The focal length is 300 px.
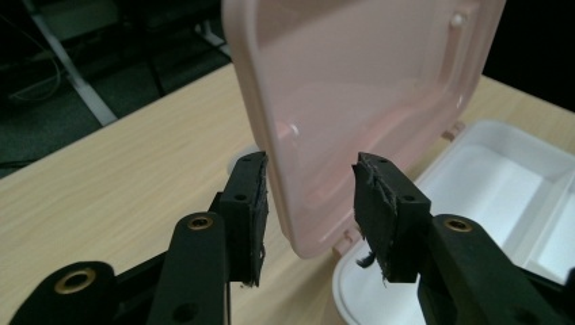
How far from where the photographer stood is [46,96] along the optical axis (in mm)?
1456

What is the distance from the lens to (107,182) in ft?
1.221

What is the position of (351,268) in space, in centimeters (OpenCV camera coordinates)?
(4.0, 6.6, 18.2)

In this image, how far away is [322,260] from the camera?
31.0 cm

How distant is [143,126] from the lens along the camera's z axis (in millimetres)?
437

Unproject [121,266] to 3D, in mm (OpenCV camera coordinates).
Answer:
(-173, 108, 305)

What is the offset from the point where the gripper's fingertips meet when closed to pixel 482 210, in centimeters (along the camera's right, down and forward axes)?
(14.3, 3.0, 11.5)

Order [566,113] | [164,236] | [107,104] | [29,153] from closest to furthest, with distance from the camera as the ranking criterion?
[164,236] → [566,113] → [29,153] → [107,104]

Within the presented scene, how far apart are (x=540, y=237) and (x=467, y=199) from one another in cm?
5.2

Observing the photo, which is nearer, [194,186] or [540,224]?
[540,224]

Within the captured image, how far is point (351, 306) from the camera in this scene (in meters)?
0.170

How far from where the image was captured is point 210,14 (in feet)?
3.942

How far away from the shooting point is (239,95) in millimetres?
482

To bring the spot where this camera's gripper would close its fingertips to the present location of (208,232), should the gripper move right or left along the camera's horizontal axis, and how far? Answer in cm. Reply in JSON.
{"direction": "left", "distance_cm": 2.8}

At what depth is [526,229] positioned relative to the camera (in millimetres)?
215

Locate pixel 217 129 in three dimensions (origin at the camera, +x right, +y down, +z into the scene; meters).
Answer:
(-0.102, -0.049, 0.433)

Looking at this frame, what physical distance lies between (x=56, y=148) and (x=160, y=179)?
121.7cm

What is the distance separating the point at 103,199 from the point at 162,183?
0.228 feet

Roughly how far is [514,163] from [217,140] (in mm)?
341

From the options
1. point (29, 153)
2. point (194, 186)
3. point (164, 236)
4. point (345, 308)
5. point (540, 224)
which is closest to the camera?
point (345, 308)

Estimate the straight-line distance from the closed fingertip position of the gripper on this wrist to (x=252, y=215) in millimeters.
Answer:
43

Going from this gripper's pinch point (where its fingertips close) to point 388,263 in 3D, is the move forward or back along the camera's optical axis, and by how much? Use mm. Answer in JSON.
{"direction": "back", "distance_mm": 36}

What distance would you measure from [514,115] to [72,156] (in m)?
0.650

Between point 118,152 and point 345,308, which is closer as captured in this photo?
point 345,308

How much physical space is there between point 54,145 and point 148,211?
1253mm

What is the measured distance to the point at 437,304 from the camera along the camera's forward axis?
0.066 meters

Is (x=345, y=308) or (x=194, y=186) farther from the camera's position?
(x=194, y=186)
